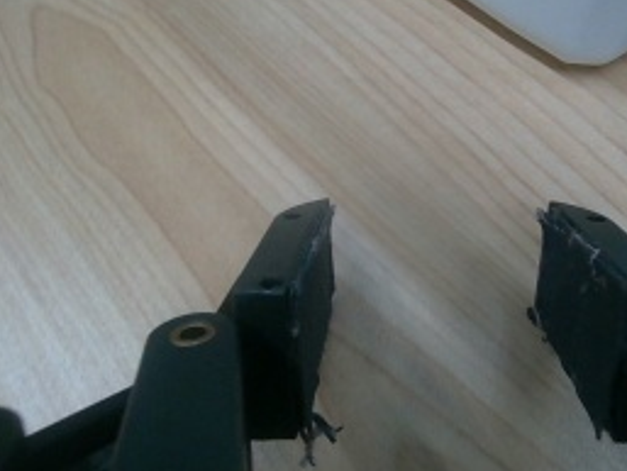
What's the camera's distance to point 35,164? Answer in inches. ~5.3 in
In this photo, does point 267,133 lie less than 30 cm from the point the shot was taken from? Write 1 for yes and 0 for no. 1
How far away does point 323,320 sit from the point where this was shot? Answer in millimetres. ~92 mm
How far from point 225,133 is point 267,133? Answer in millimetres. ~10 mm
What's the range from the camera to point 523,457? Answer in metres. ~0.091 m
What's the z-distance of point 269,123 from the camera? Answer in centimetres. ~13.4 cm
